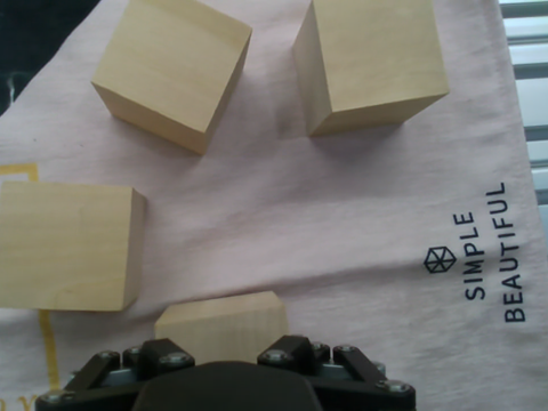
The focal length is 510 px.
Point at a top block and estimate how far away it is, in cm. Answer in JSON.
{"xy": [370, 66], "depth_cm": 25.7}
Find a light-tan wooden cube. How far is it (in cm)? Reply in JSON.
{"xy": [223, 329], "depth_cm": 24.1}
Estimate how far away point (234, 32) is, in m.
0.253
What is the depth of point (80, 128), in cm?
30.2
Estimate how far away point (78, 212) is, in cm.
24.1
